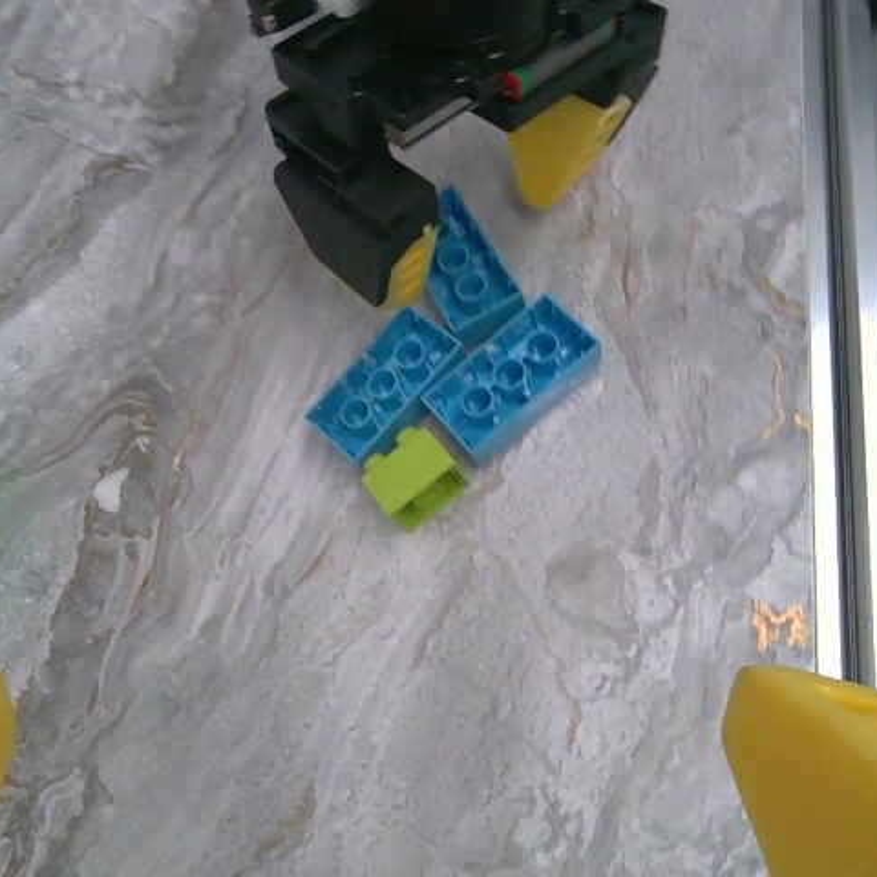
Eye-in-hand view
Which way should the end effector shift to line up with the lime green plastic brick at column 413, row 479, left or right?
right

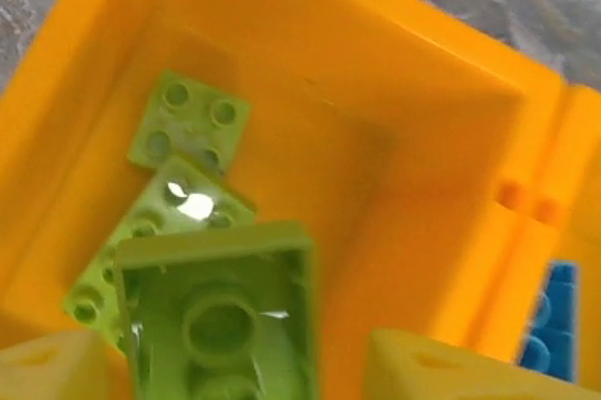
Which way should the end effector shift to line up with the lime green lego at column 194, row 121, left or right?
left

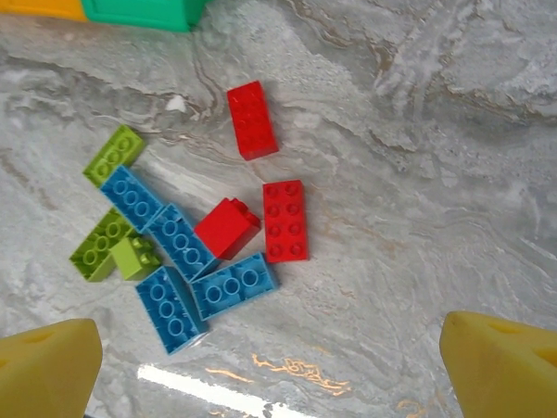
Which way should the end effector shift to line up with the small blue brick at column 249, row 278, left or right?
left

